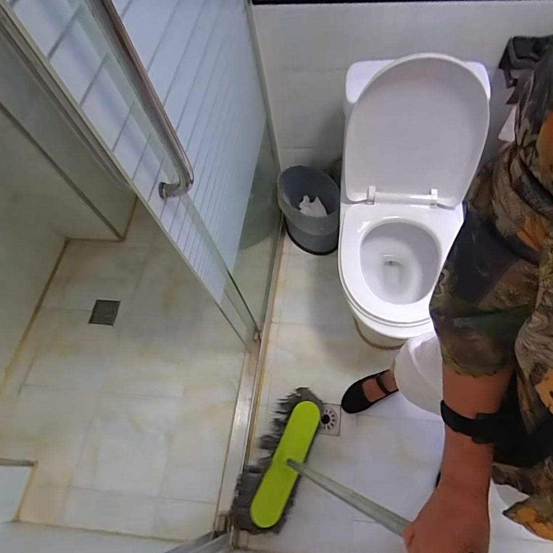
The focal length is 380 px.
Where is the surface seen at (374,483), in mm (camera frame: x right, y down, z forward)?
(280, 587, 1017)

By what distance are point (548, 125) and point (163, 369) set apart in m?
1.374

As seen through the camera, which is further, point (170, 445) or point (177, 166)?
point (170, 445)

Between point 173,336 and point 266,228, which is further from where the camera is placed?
point 266,228

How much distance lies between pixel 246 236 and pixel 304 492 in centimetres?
100.4

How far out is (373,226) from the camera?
1078mm

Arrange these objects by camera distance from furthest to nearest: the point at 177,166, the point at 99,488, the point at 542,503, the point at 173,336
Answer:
the point at 173,336
the point at 99,488
the point at 177,166
the point at 542,503

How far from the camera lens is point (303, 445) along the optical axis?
114.8 centimetres

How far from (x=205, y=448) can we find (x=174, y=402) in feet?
0.602

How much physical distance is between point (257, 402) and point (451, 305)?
985mm

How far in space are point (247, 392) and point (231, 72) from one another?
0.970 metres

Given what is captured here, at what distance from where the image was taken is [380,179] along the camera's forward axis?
106.6cm

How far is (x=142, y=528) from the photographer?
1.139 meters

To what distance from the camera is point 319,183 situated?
146.9 cm

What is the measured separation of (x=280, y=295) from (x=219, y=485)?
66.9 cm

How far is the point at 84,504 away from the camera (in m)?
1.186

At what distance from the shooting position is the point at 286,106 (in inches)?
50.11

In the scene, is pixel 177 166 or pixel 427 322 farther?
pixel 427 322

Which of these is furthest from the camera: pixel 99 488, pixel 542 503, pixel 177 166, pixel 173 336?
pixel 173 336

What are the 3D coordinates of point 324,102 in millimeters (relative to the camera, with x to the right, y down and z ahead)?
(164, -567, 1256)

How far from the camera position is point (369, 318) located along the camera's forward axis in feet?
3.151

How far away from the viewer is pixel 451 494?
0.397m

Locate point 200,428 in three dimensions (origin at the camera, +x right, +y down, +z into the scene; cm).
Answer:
(-24.5, 50.6, 125.9)
